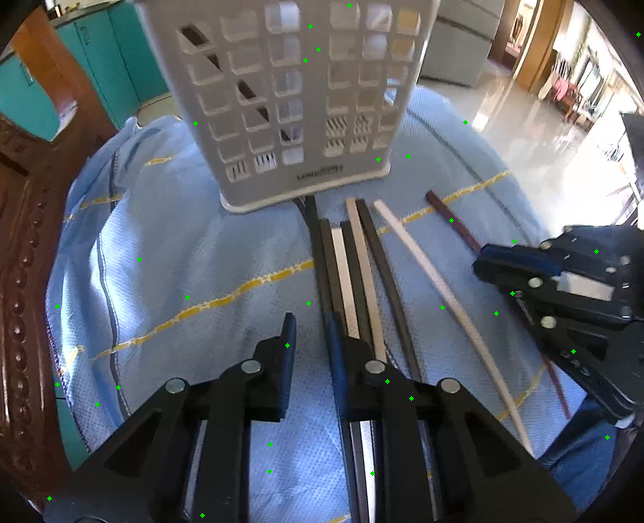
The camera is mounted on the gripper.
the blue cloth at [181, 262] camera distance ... 146 millimeters
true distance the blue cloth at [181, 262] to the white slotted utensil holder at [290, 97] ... 119 millimeters
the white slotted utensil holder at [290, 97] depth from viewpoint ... 103 millimeters
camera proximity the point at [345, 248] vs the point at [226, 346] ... the point at [226, 346]
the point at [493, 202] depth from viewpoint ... 173 millimeters
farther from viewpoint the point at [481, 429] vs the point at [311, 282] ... the point at [311, 282]
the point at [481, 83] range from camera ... 1434 millimeters
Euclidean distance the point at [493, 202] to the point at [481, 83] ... 2472 millimeters
